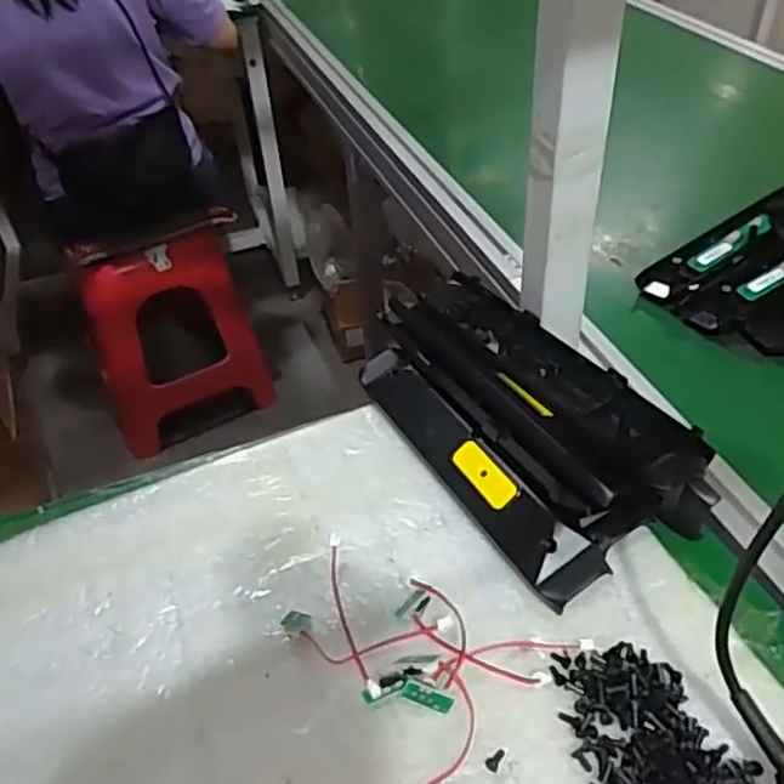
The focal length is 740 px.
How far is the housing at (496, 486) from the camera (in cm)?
56.6
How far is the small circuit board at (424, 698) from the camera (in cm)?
43.2
